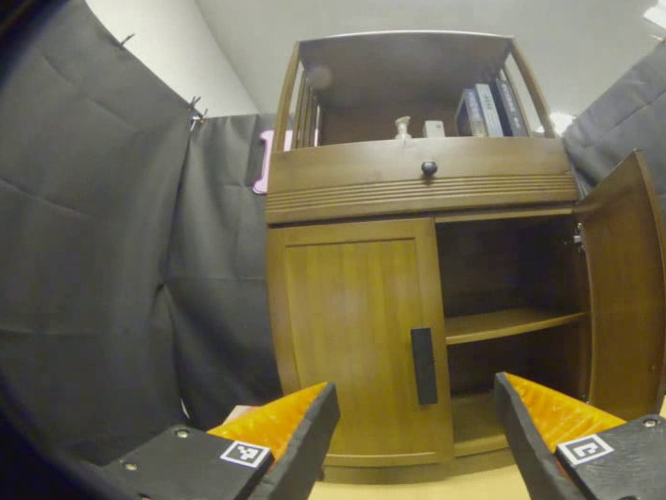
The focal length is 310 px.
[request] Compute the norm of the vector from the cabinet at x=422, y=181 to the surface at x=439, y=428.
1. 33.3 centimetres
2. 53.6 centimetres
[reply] 2. 53.6 centimetres
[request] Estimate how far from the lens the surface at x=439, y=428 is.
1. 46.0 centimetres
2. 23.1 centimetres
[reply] 1. 46.0 centimetres
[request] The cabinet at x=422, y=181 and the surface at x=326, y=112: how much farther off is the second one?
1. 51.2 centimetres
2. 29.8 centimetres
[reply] 1. 51.2 centimetres
